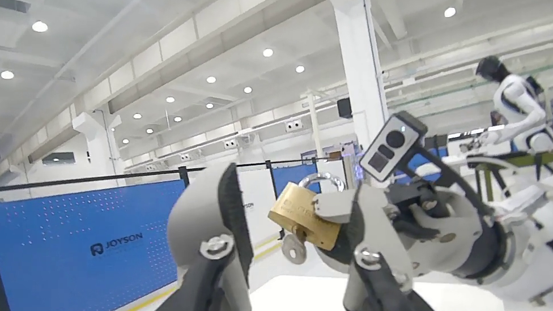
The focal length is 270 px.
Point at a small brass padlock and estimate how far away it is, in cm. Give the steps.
Pixel: (302, 224)
Edge pixels: (279, 196), (337, 237)
Size in pixels = sqrt((337 - 279)^2 + (237 - 196)^2) = 71 px
Actual size: about 4.6 cm
Depth = focal length * actual size / size in pixels = 270 * 4.6 / 71 = 17.5 cm
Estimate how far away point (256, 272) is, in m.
2.643
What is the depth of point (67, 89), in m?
9.526
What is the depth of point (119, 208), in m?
2.054
